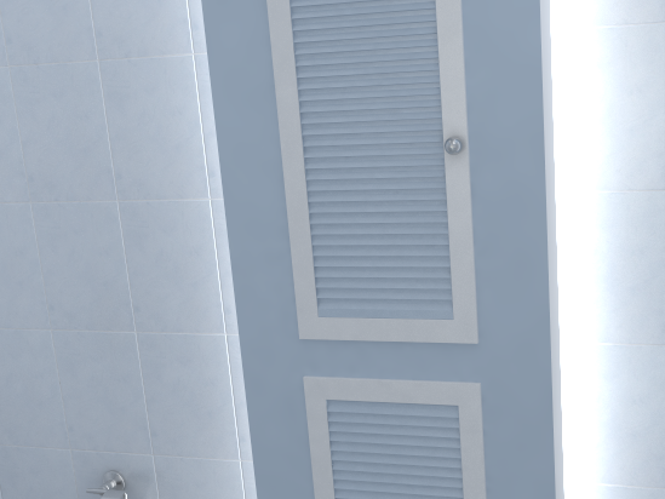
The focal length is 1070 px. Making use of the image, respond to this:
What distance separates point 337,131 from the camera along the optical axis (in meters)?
2.21

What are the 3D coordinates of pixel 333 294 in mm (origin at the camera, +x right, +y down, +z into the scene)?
(3, 97, 2289)

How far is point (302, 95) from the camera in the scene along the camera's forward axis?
2227 millimetres

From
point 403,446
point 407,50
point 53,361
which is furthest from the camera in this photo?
point 53,361

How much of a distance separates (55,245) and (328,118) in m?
0.93

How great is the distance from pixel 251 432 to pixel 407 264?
565 millimetres

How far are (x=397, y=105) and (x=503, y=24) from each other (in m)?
0.26

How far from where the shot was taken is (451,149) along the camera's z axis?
2093 mm

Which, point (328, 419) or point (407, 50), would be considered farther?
point (328, 419)

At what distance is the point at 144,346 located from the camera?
2.74 metres

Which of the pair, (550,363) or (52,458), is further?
(52,458)

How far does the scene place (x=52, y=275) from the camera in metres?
2.80

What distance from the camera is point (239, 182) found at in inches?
91.5

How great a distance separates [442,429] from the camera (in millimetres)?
2265

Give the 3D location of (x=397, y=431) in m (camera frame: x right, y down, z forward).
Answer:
(0.14, 0.39, 2.30)

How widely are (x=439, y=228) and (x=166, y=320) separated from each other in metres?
0.85

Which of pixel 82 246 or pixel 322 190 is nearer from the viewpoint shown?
pixel 322 190

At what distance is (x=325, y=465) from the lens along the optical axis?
2.38 meters

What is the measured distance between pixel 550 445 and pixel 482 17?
868 mm

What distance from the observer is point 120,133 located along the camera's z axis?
2.64 meters

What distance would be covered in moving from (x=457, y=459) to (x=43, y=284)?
1203 millimetres

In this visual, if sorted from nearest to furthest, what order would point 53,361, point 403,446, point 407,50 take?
point 407,50, point 403,446, point 53,361

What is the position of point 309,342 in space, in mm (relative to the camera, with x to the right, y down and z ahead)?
(-50, 202, 2341)
